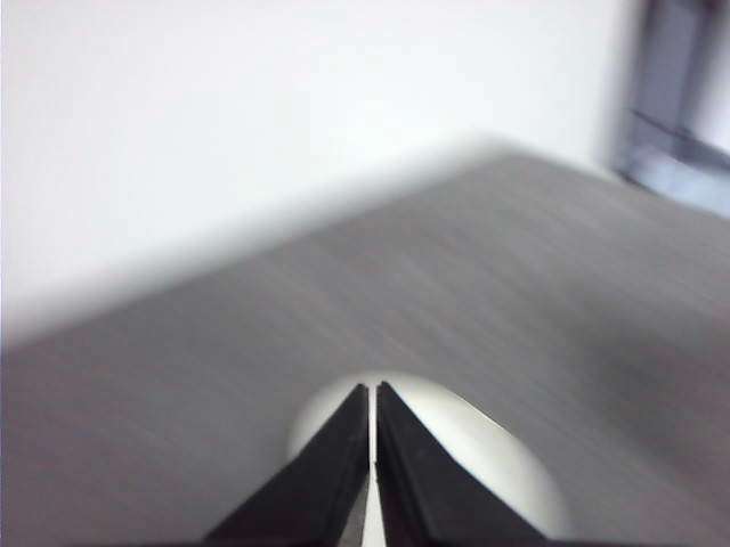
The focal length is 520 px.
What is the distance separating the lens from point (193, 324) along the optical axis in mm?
647

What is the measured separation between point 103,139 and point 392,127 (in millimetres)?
518

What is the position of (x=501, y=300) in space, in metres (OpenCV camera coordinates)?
(0.176, 0.036, 0.714)

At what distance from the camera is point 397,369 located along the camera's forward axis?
1.946ft

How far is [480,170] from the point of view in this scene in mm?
1078

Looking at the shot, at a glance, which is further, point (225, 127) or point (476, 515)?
point (225, 127)

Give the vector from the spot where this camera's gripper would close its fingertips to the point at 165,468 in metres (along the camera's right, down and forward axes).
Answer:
(-0.190, 0.148, 0.352)

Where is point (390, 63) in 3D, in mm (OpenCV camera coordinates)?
(31, -383, 941)

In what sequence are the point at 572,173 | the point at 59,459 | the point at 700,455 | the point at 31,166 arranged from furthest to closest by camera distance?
1. the point at 572,173
2. the point at 31,166
3. the point at 700,455
4. the point at 59,459

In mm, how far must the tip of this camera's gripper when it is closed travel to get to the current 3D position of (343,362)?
483

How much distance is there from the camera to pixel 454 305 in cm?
70.0

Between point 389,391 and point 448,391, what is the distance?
0.451 metres

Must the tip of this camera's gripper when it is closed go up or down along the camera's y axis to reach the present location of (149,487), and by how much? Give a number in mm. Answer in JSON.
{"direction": "down", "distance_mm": 159}

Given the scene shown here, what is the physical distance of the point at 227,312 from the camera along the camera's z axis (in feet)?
2.190

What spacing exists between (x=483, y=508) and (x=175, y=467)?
1.550ft

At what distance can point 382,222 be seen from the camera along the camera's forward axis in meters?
0.880

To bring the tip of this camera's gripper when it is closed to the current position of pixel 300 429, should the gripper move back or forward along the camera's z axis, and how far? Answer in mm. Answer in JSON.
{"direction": "forward", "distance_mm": 397}

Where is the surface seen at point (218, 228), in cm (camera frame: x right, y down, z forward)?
(-25.1, -7.4, 83.9)

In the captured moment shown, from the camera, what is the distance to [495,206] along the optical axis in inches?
37.12

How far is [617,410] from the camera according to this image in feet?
1.827

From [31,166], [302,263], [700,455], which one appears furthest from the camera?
[302,263]

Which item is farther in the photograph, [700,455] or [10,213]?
[10,213]

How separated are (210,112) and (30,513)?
1.782ft

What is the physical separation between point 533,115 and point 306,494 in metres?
1.289

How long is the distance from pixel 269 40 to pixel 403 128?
1.081 ft

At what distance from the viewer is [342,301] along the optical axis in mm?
699

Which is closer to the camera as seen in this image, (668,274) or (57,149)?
(57,149)
